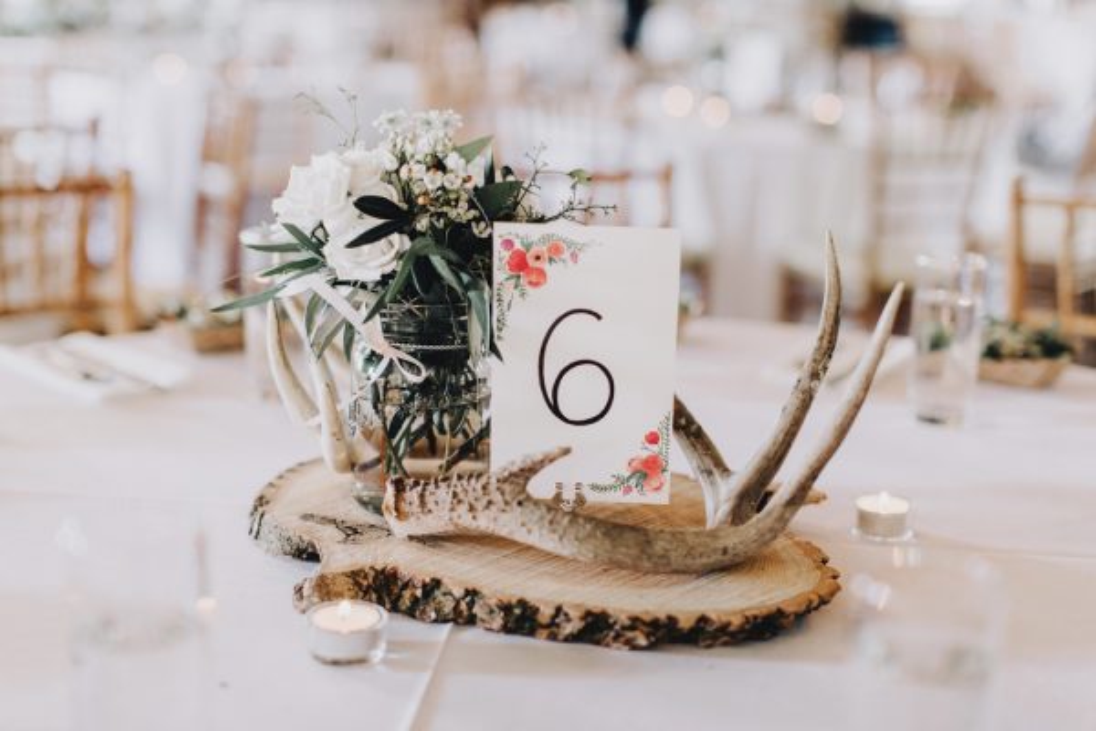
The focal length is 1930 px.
Distance of the spot at pixel (751, 499) from the lens (inches)? -> 46.1
is the camera less than 25 inches away from the water glass at (947, 335)
Answer yes or no. -> No.
How far from the camera would you say the floral arrangement at (404, 245) is (inches)? -> 44.3
distance from camera to the deer antler at (706, 459) (inches)? -> 46.7
